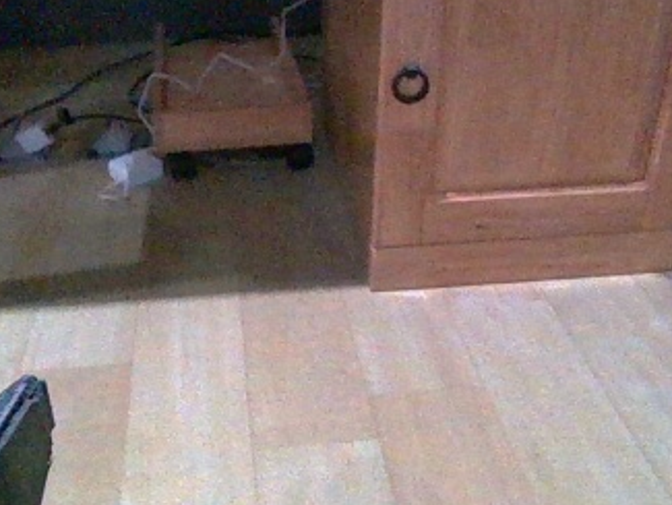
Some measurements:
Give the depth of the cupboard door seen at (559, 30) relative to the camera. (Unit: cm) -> 88.2cm
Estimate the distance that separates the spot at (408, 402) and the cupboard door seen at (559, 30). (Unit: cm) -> 43.0cm
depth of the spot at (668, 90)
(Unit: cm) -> 93.6cm
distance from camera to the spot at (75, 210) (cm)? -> 124.6cm
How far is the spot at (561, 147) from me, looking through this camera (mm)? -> 955mm
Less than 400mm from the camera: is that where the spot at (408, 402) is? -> No
